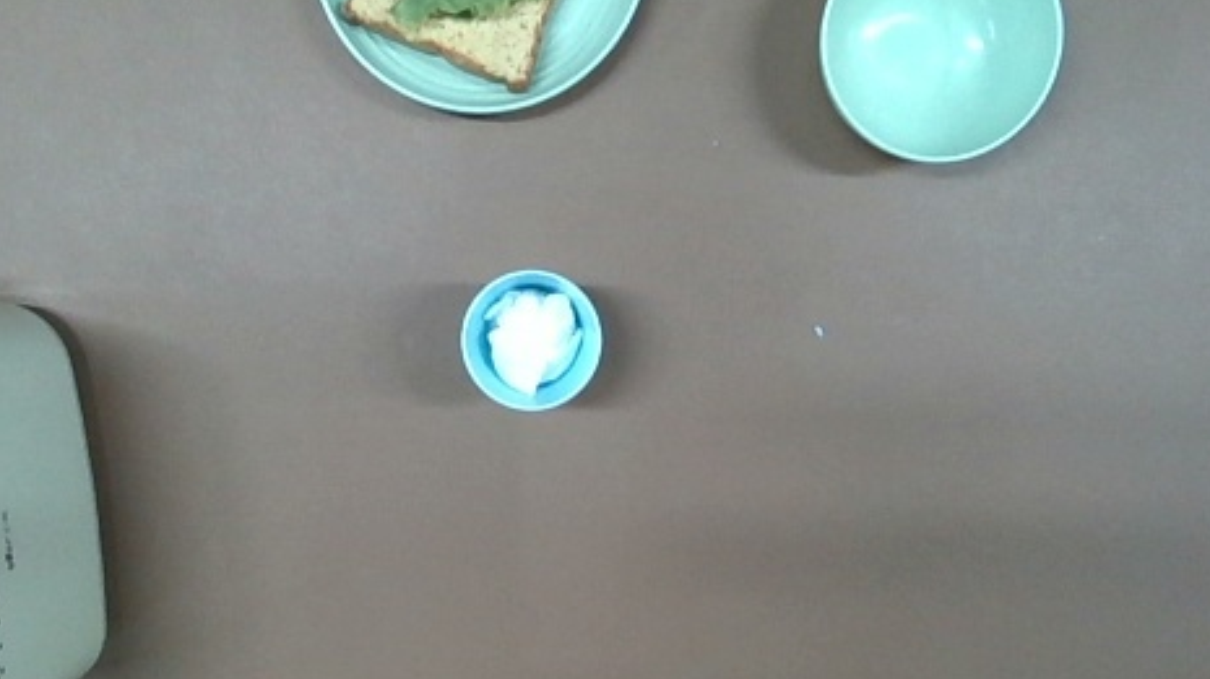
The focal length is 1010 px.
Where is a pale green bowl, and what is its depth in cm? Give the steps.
Location: (945, 37)
Opposite edges: (820, 37), (1065, 37)
Apparent size = 1065 − 820 = 245 px
Real size ≈ 13.6 cm
Distance = focal length × real size ÷ apparent size = 1010 × 13.6 ÷ 245 = 56.1 cm
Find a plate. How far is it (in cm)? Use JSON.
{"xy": [599, 9], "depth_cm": 60.4}
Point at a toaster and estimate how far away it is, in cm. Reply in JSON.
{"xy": [3, 532], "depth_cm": 53.5}
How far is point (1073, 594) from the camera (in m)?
0.66
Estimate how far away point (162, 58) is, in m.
0.62
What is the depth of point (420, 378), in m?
0.64
